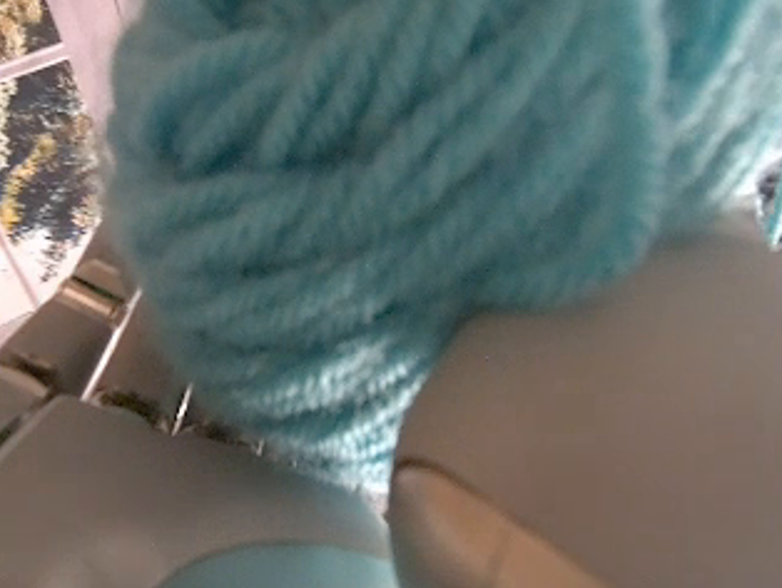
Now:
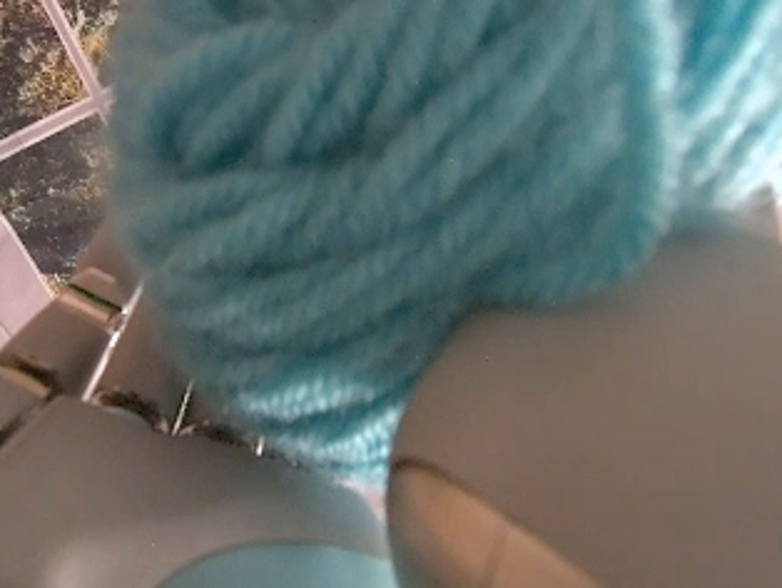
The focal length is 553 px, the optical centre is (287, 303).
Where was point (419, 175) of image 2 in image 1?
moved
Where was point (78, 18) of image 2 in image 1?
out of view
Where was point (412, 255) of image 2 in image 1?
moved
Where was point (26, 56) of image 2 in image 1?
out of view
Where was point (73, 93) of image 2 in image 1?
out of view
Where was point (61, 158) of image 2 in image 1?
out of view
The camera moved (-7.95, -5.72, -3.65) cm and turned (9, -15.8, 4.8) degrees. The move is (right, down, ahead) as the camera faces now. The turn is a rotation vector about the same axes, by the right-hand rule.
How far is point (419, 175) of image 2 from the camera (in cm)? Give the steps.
Same point in image 1: it moved, so can't triangulate
Depth by eye ~ 6.4 cm
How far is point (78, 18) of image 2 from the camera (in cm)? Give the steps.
Same point in image 1: out of view, so can't triangulate
Depth by eye ~ 45.2 cm
